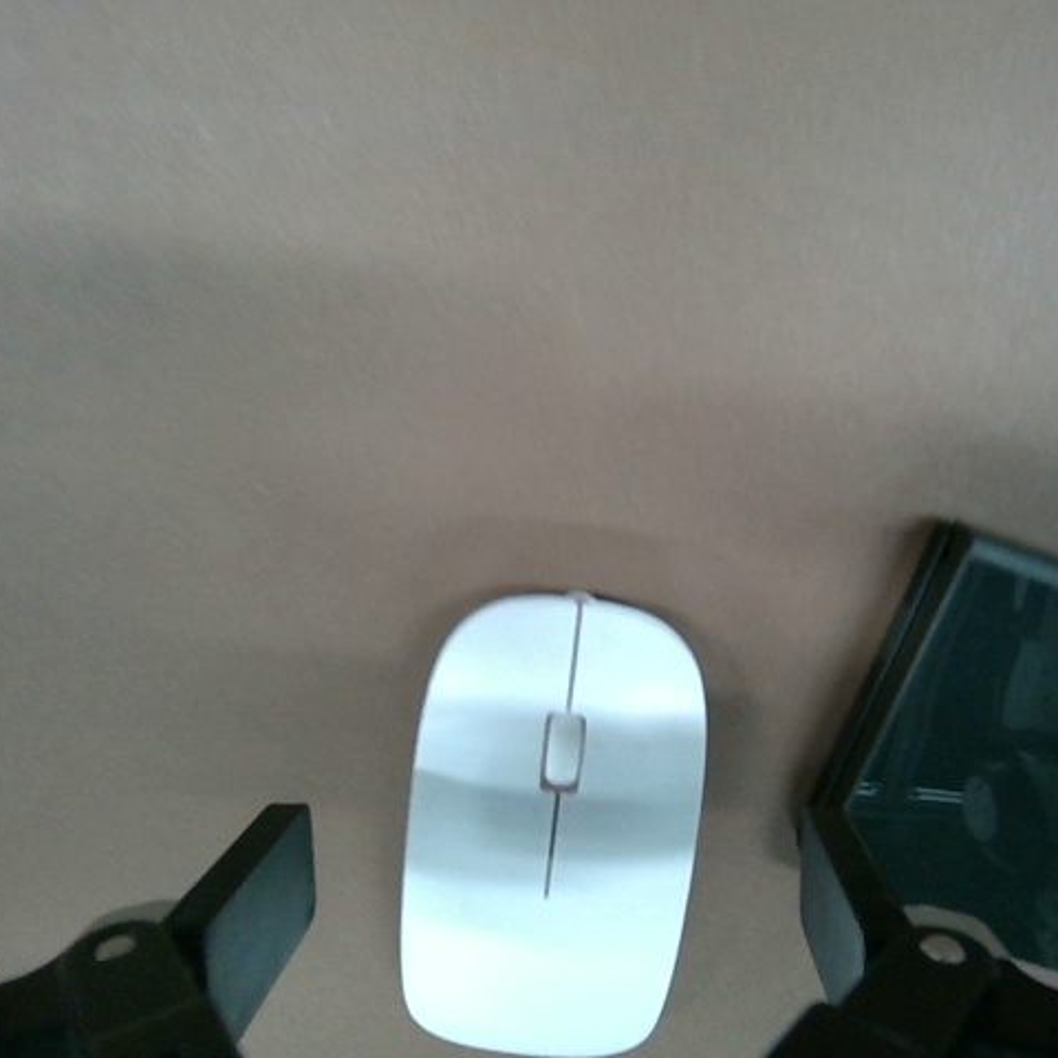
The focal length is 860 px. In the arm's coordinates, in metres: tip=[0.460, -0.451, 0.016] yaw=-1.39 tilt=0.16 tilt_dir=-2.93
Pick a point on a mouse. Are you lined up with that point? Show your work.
Mouse: at (563, 726)
Spot straight below the gripper: (557, 861)
Offset right in the picture ~ 0.002 m
Offset up in the picture ~ 0.028 m
Picture right, in the arm's axes = (cos(yaw), sin(yaw)) = (cos(-1.39), sin(-1.39)) = (0.180, -0.984)
Picture up, in the arm's axes = (-sin(yaw), cos(yaw)) = (0.984, 0.180)
Move = offset right * picture right + offset up * picture up = 0.002 * (0.180, -0.984) + 0.028 * (0.984, 0.180) = (0.028, 0.003) m
Target = tip + move = (0.460, -0.451) + (0.028, 0.003) = (0.488, -0.448) m
Length of the move = sqrt(0.028**2 + 0.003**2) = 0.028 m
Lined up (within 0.02 m)? 0.028 >= 0.02, so no
